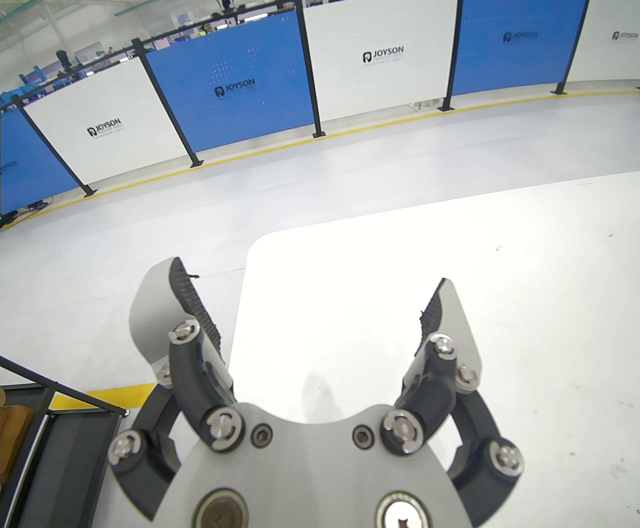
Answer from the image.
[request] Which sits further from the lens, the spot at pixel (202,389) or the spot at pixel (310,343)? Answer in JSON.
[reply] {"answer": "spot at pixel (310,343)"}
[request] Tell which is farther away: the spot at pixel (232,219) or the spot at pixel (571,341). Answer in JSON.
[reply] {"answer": "spot at pixel (232,219)"}
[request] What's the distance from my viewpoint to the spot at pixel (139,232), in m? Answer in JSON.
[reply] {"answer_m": 2.00}
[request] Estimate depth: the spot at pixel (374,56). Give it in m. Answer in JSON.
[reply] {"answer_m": 2.06}
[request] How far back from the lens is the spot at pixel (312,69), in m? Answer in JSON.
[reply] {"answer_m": 2.13}
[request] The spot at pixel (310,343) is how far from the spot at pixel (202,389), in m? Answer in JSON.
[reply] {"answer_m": 0.23}
